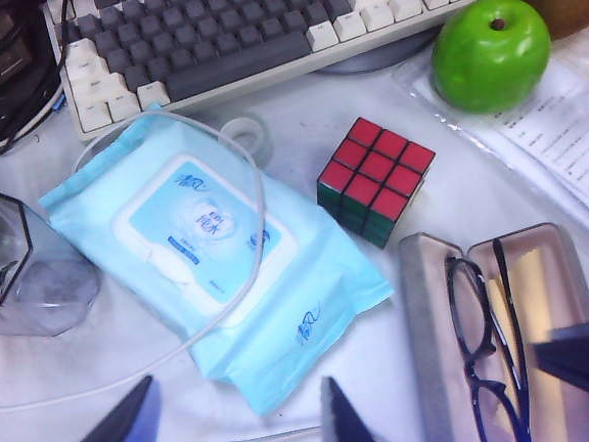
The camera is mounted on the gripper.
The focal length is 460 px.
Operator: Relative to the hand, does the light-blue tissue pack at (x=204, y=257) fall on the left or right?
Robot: Left, that's it.
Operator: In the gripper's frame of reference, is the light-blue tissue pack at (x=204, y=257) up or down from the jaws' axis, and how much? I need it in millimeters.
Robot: Shift 101 mm down.
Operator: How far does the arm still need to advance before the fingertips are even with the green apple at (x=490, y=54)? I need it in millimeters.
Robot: Around 256 mm forward.
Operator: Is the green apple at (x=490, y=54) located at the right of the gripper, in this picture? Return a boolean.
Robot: true
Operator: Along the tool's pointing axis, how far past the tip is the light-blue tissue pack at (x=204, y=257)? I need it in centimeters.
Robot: 18.0 cm more.
